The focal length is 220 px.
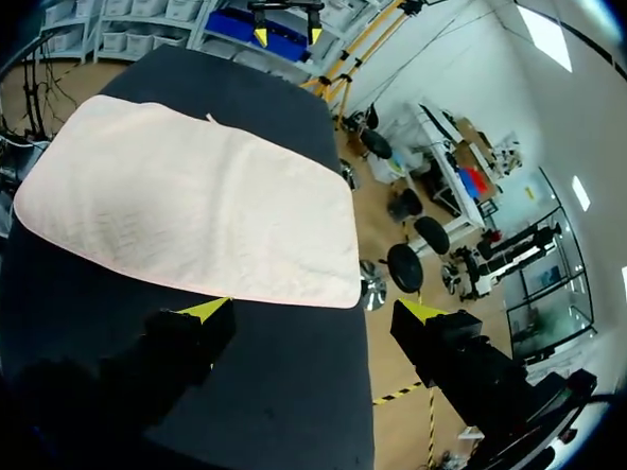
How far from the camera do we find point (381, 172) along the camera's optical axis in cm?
190.8

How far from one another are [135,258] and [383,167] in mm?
1974

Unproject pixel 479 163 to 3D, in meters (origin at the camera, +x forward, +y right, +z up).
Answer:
(1.946, 1.894, 0.793)

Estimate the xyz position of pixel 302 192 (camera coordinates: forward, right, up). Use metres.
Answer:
(0.457, -0.022, 0.088)

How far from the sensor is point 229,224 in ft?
1.125

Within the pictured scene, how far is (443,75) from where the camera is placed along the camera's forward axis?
159.7cm

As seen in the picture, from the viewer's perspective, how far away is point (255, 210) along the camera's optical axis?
38.1 centimetres

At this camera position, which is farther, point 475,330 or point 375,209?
point 375,209

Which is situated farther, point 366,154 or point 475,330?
point 366,154

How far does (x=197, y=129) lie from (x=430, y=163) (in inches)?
106.00

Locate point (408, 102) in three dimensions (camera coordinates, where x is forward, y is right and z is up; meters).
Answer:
(1.943, 1.030, 1.421)

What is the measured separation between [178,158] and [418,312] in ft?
1.409

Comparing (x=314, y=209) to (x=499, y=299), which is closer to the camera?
(x=314, y=209)

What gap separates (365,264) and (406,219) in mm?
705

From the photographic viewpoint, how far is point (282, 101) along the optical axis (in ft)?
1.918

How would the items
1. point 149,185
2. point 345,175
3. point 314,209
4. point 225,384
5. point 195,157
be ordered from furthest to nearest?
1. point 345,175
2. point 314,209
3. point 195,157
4. point 149,185
5. point 225,384

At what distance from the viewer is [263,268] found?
0.342 metres

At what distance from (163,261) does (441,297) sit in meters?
2.211

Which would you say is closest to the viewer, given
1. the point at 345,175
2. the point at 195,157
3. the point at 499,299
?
the point at 195,157

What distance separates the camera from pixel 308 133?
1.869 ft

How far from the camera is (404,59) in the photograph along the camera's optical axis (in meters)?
1.521

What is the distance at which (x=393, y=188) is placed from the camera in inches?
83.85

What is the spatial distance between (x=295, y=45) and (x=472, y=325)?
6.219 feet
